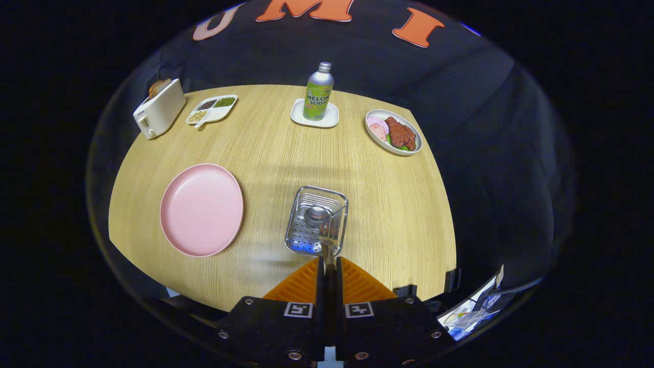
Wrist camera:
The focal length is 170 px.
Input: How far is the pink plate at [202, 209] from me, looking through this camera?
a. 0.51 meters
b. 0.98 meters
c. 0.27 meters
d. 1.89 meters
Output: c
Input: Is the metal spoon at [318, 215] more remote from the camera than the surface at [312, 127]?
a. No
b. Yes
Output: a
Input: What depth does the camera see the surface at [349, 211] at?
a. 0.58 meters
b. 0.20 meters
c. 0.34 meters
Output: c
